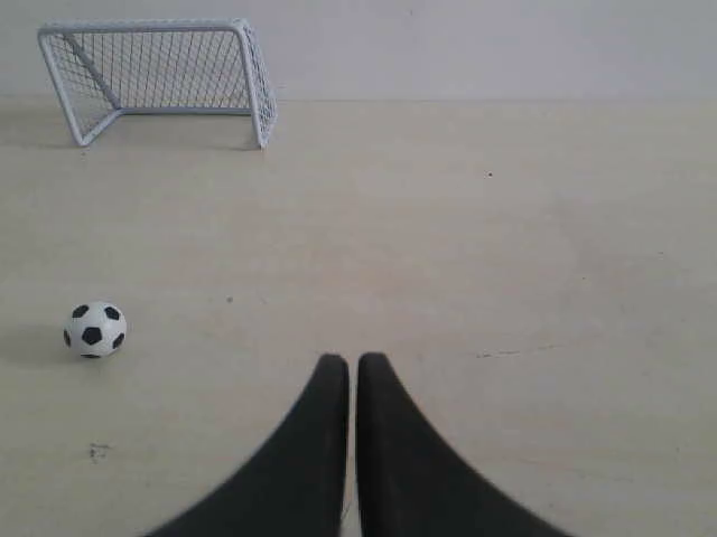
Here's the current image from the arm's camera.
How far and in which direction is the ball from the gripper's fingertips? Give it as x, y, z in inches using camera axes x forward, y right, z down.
(8.3, -6.1, 0.7)

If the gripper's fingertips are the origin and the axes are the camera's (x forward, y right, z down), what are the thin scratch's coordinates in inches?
(8.8, 3.8, 1.3)

